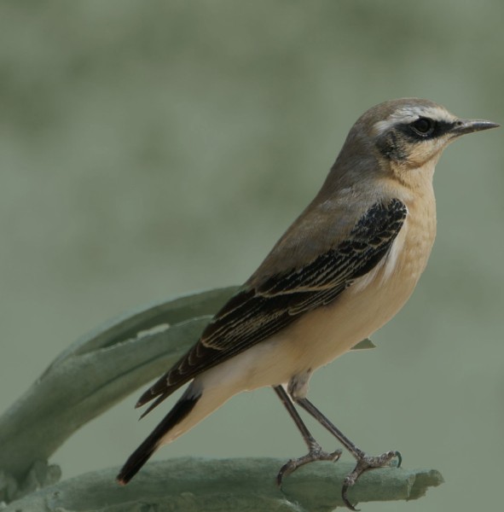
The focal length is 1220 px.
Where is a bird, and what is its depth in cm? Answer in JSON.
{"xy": [321, 282], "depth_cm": 34.4}
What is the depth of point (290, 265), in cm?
34.4
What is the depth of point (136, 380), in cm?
32.3
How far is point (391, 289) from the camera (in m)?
0.346
